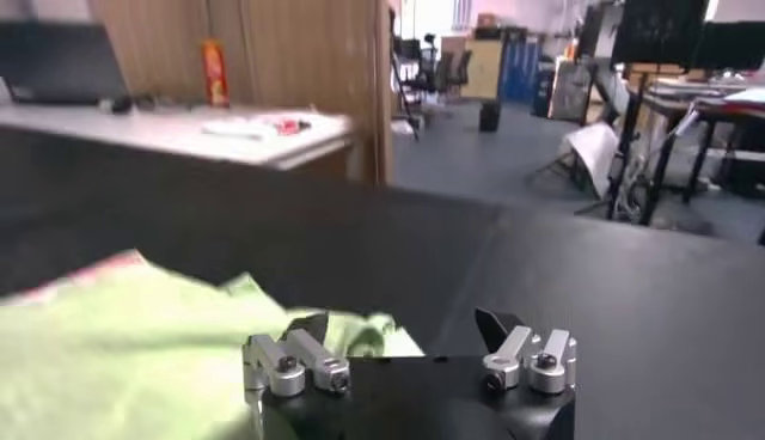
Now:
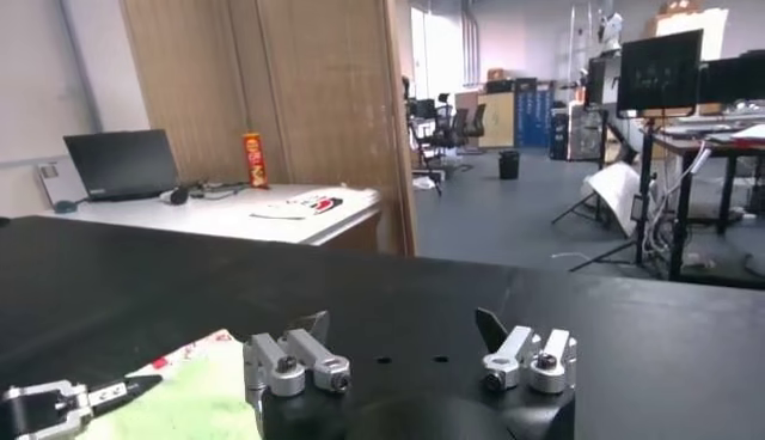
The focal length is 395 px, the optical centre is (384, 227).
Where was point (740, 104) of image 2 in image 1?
[727, 73]
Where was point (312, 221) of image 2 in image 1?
[274, 143]
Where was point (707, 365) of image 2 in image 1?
[724, 324]
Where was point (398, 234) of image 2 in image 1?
[371, 171]
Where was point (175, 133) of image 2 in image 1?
[124, 38]
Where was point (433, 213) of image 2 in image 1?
[409, 158]
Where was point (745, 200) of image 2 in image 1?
[712, 171]
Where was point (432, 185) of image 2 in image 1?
[410, 131]
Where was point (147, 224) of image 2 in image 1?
[81, 134]
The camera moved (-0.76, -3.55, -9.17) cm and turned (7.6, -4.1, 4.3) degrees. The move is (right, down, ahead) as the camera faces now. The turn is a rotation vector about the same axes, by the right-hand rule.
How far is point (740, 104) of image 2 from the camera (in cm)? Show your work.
In image 1: (727, 73)
Lens distortion: small
Corrected for the turn = (727, 73) rotated by (-7.6, 4.1, -4.3) degrees = (750, 96)
Shift in x = 750 − 740 = 10 px
Pixels from centre = 750 − 384 = 366 px
Depth = (focal length × move right − pixels from centre × move ahead) ÷ shift = (395 × (-0.76) − 366 × (-9.17)) ÷ 10 = (-300.2 − (-3356.22)) ÷ 10 = 3056.02 ÷ 10 = 305.6 cm
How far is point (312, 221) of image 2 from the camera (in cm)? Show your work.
In image 1: (274, 143)
Lens distortion: small
Corrected for the turn = (274, 143) rotated by (-7.6, 4.1, -4.3) degrees = (302, 205)
Shift in y = 205 − 221 = -16 px
Pixels from centre = 205 − 227 = -22 px
Depth = (focal length × move down − pixels from centre × move ahead) ÷ shift = (395 × (-3.55) − (-22) × (-9.17)) ÷ (-16) = (-1402.25 − 201.74) ÷ (-16) = -1603.99 ÷ (-16) = 100.2 cm
